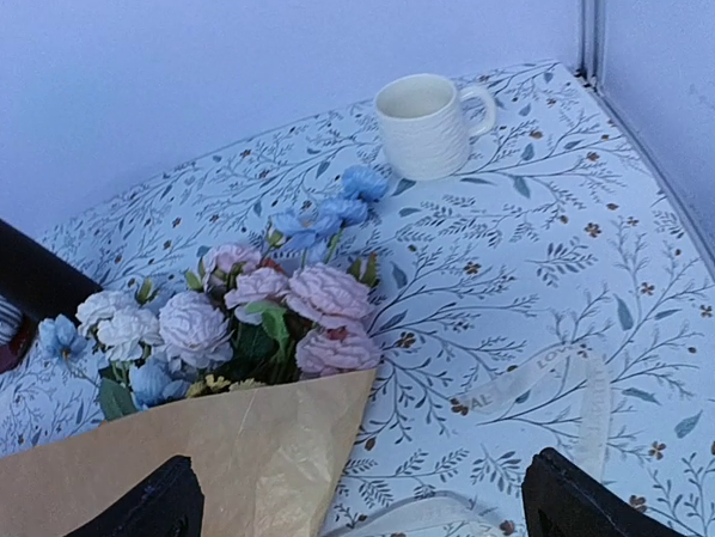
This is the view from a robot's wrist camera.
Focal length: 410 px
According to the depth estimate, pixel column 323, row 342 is 29.9 cm from the camera.
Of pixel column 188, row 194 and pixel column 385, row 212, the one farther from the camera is pixel column 188, row 194.
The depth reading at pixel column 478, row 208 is 40.0 cm.
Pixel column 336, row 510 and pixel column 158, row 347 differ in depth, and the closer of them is pixel column 336, row 510.
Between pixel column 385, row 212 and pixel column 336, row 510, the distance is 29.7 cm.
